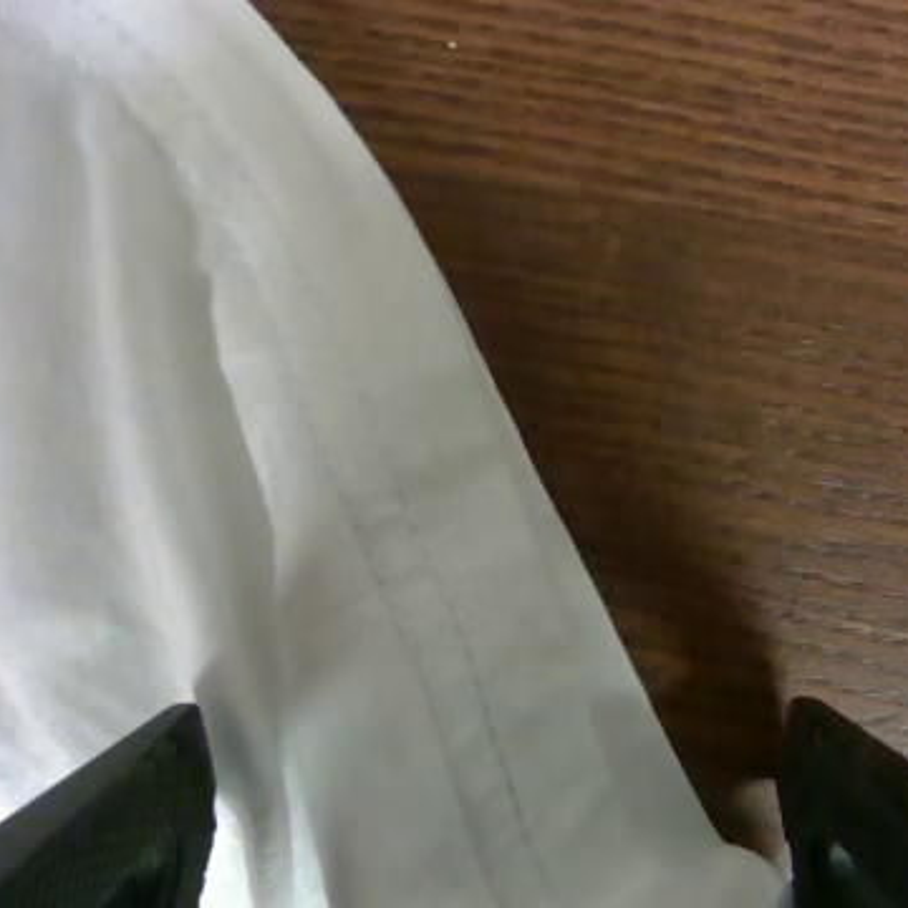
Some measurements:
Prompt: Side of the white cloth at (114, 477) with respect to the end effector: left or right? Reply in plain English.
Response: Measured against the claw, the white cloth lies left.

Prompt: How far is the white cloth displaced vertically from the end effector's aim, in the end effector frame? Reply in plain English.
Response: In the eye-in-hand camera, the up/down gap between the gripper's aim and the white cloth is 2.5 cm up.

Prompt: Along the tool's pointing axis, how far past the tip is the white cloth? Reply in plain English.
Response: In the pointing direction, the distance still to close between the jaws and the white cloth is 1.9 cm.

